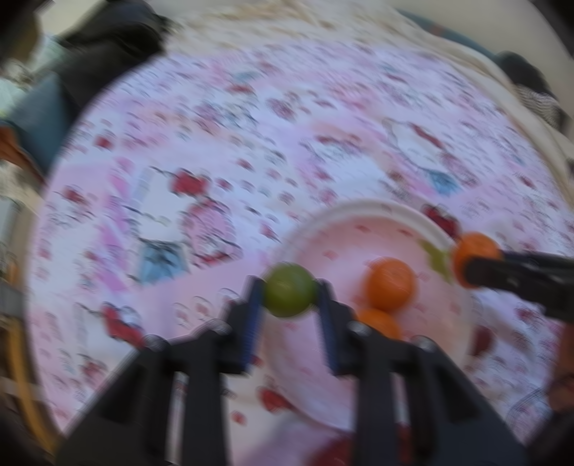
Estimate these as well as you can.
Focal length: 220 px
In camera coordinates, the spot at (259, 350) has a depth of 14.6 cm.
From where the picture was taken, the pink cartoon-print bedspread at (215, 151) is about 23.2 cm away.
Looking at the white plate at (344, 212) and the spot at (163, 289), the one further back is the white plate at (344, 212).
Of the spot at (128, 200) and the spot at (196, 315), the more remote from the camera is the spot at (128, 200).
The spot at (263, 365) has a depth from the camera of 14.1 cm.
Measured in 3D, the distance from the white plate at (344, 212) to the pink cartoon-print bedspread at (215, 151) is 15.8 cm.
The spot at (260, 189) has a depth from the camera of 20.9 cm.
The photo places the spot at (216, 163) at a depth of 22.3 cm.
